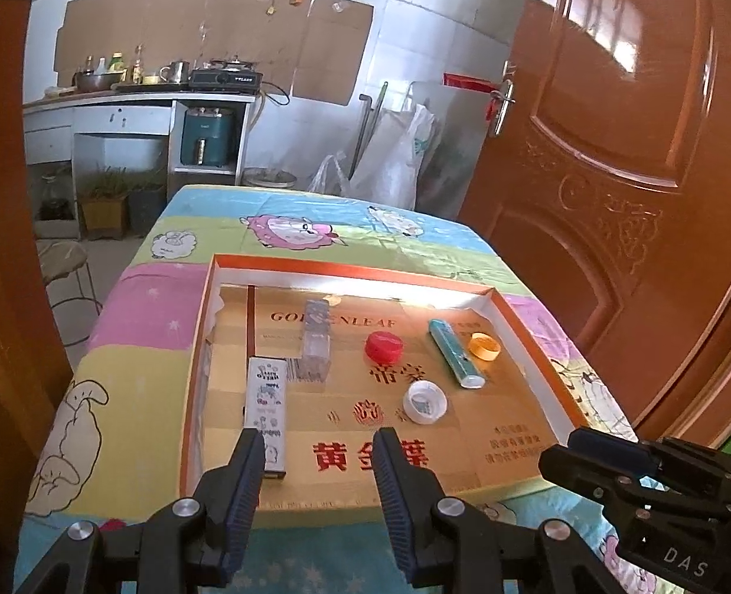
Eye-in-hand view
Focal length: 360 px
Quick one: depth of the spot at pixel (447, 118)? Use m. Looks like 1.674 m.
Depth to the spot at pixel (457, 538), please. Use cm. Somewhere near 6.4 cm.
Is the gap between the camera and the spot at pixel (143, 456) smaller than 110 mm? no
